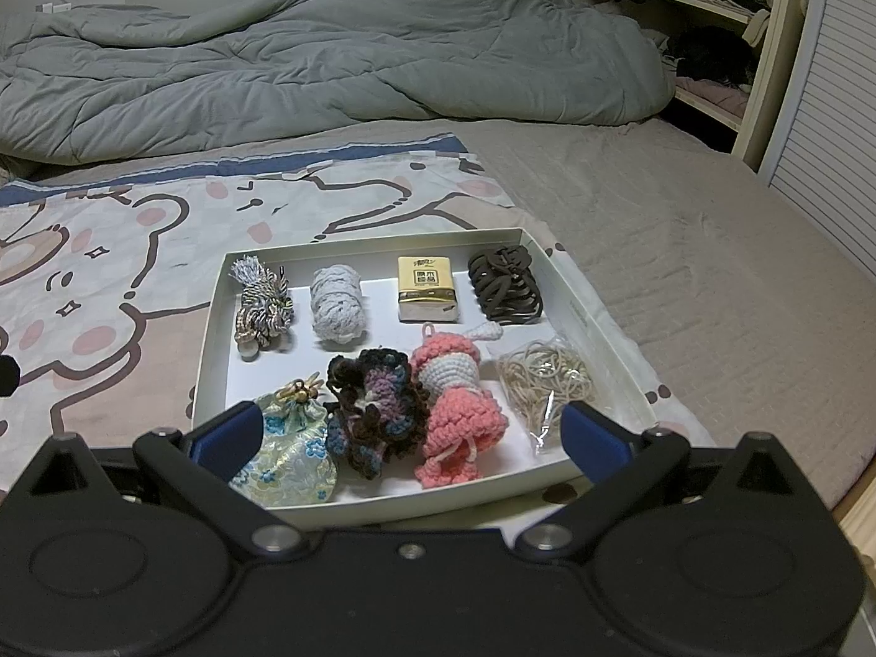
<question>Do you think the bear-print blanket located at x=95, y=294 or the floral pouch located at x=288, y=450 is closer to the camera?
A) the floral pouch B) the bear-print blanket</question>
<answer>A</answer>
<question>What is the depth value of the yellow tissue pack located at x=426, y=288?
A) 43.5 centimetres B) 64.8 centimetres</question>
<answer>A</answer>
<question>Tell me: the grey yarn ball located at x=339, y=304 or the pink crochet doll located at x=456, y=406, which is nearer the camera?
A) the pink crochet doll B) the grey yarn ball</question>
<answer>A</answer>
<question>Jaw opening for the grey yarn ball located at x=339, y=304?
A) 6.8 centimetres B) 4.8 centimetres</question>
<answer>B</answer>
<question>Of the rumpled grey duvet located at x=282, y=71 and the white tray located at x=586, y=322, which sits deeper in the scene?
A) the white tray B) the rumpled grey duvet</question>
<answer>B</answer>
